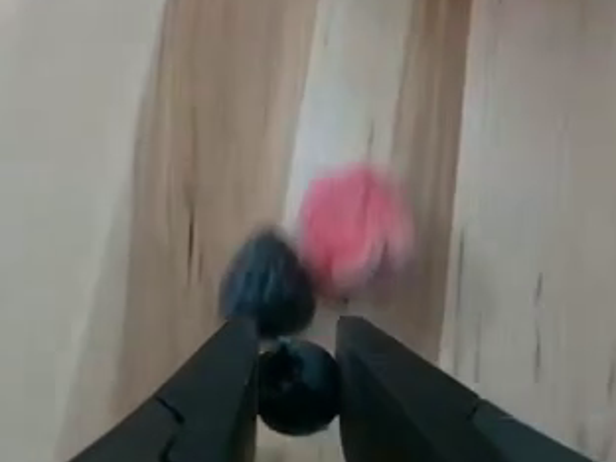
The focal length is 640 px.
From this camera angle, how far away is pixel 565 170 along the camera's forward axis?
17.7cm

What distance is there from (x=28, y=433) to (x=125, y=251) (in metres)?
0.050

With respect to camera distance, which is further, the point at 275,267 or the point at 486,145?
the point at 486,145

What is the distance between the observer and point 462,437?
0.068 meters

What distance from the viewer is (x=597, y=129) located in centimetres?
18.1

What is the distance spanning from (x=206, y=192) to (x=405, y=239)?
53 millimetres

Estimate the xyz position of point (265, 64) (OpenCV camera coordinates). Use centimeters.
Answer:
(-1.2, -4.6, 17.8)

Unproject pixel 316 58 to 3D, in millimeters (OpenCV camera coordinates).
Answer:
(2, -48, 180)

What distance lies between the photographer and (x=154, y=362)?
15.4 centimetres

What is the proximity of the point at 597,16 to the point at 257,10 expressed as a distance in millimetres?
97

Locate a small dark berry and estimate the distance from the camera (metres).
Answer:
(299, 389), 0.095 metres

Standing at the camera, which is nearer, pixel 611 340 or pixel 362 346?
pixel 362 346

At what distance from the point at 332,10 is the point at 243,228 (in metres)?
0.069

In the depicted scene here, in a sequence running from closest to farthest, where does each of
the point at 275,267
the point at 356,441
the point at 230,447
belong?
the point at 230,447 → the point at 356,441 → the point at 275,267

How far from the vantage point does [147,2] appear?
180mm

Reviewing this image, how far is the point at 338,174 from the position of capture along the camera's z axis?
17.1 cm

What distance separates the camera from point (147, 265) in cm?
16.0

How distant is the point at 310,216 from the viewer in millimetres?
155
